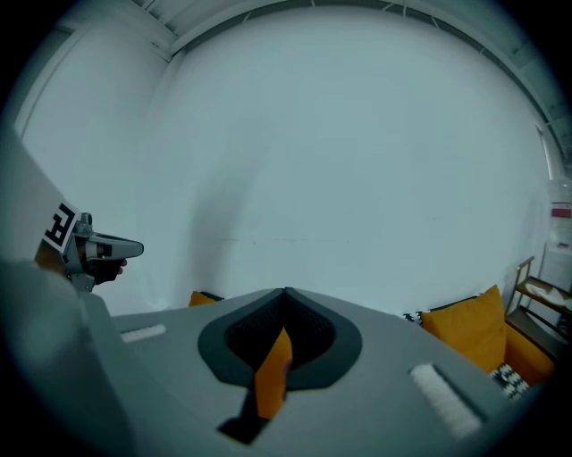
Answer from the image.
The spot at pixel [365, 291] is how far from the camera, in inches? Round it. About 16 in
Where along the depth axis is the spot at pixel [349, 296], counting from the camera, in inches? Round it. About 17 in
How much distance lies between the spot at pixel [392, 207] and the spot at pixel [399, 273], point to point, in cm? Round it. About 23 cm
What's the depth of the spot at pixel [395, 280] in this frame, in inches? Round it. About 15 in
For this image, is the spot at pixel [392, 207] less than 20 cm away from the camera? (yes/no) No
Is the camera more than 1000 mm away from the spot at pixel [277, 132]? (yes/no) No
